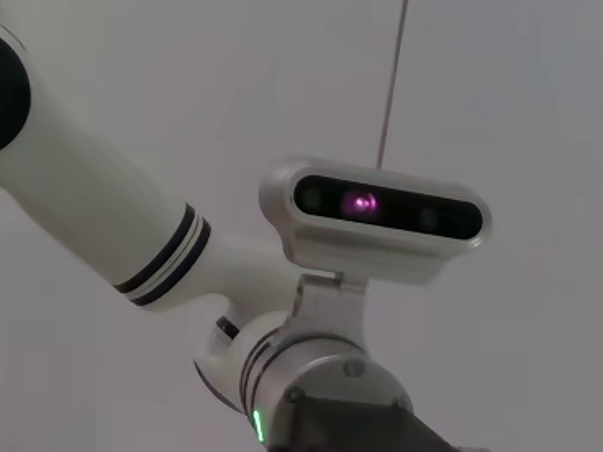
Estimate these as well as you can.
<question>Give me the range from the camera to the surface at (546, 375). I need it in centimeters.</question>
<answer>71.9 centimeters</answer>
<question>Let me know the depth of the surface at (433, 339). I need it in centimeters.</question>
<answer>70.4 centimeters</answer>
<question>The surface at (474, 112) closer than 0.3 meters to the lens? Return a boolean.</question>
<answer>False</answer>
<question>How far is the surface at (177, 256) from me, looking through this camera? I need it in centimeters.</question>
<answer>40.1 centimeters</answer>
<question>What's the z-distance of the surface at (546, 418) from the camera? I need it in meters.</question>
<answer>0.720 meters</answer>
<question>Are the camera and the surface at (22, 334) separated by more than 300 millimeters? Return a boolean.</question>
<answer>True</answer>
